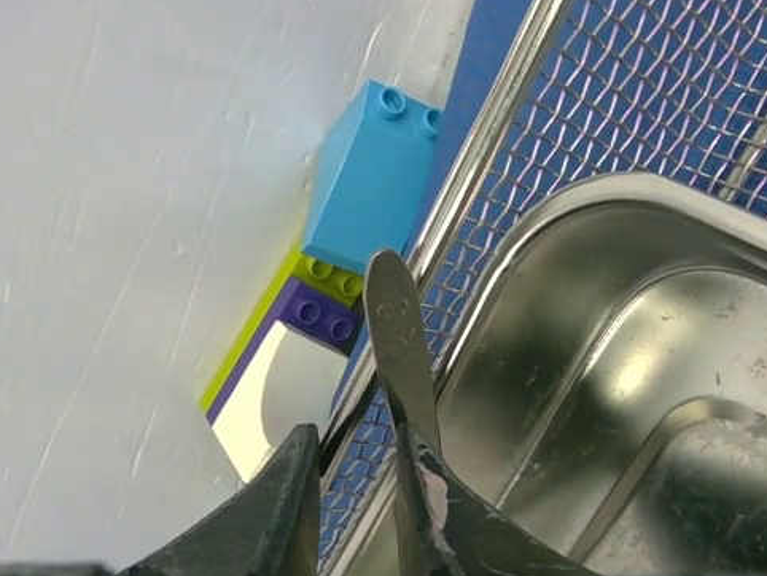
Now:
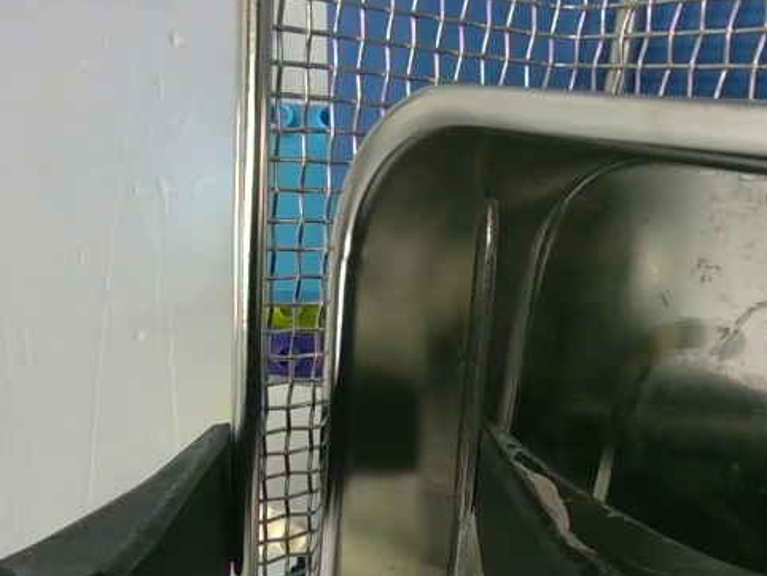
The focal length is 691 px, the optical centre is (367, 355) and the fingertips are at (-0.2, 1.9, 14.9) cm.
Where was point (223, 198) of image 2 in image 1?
[297, 149]
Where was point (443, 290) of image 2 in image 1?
[558, 313]
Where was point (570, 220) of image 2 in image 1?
[660, 295]
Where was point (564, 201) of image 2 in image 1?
[662, 278]
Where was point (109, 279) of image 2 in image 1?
[172, 186]
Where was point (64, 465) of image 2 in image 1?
[67, 348]
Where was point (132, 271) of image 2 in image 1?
[196, 187]
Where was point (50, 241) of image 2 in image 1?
[135, 133]
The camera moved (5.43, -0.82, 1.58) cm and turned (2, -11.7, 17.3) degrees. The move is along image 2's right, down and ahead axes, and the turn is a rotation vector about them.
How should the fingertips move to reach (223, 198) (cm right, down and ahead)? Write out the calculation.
Match in image 1: (297, 149)
Lens distortion: small
Without the rotation = (297, 149) rotated by (-2, 11.7, -17.3) degrees = (383, 185)
Shift in x = 383 − 223 = 160 px
Pixels from centre = 383 − 367 = 16 px
Depth = (focal length × move right − pixels from centre × move ahead) ÷ shift = (691 × 5.43 − 16 × 1.58) ÷ 160 = (3752.13 − 25.28) ÷ 160 = 3726.85 ÷ 160 = 23.3 cm
Right of the camera = (x − centre x) × depth ÷ focal length = (223 − 367) × 23.3 ÷ 691 = -4.9 cm
Down from the camera = (y − centre y) × depth ÷ focal length = (198 − 355) × 23.3 ÷ 691 = -5.3 cm
Offset = (right, down, depth) − fingertips = (-4.9, -5.3, 23.3) − (-0.2, 1.9, 14.9) = (-4.7, -7.2, 8.4) cm
Would the fingertips close on that exact spot? no
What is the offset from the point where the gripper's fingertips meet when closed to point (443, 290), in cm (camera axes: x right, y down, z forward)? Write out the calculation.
Match in image 1: (558, 313)
Lens distortion: small
Without the rotation = (558, 313) rotated by (-2, 11.7, -17.3) degrees = (698, 253)
Shift in x = 698 − 443 = 255 px
Pixels from centre = 698 − 367 = 331 px
Depth = (focal length × move right − pixels from centre × move ahead) ÷ shift = (691 × 5.43 − 331 × 1.58) ÷ 255 = (3752.13 − 522.98) ÷ 255 = 3229.15 ÷ 255 = 12.7 cm
Right of the camera = (x − centre x) × depth ÷ focal length = (443 − 367) × 12.7 ÷ 691 = 1.4 cm
Down from the camera = (y − centre y) × depth ÷ focal length = (290 − 355) × 12.7 ÷ 691 = -1.2 cm
Offset = (right, down, depth) − fingertips = (1.4, -1.2, 12.7) − (-0.2, 1.9, 14.9) = (1.6, -3.1, -2.2) cm
Would the fingertips close on that exact spot? no
